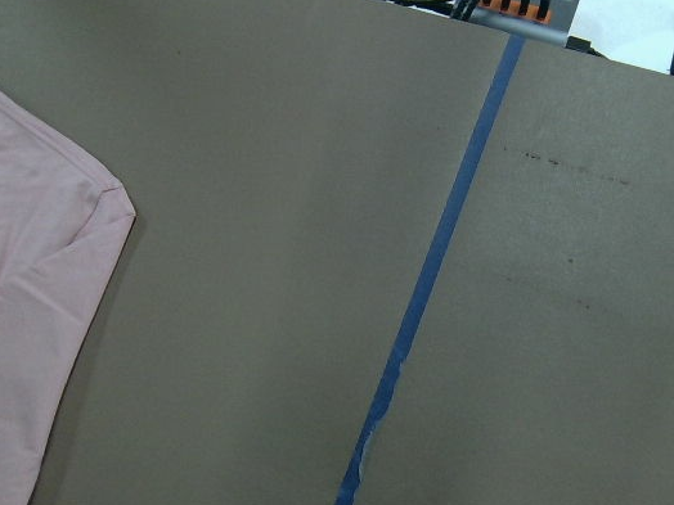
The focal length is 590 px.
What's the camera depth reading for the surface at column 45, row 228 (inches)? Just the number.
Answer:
15.7
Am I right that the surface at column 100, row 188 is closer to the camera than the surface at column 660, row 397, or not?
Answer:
no
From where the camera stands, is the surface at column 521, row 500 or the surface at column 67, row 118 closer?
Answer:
surface at column 521, row 500
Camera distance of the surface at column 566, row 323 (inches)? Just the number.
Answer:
13.3
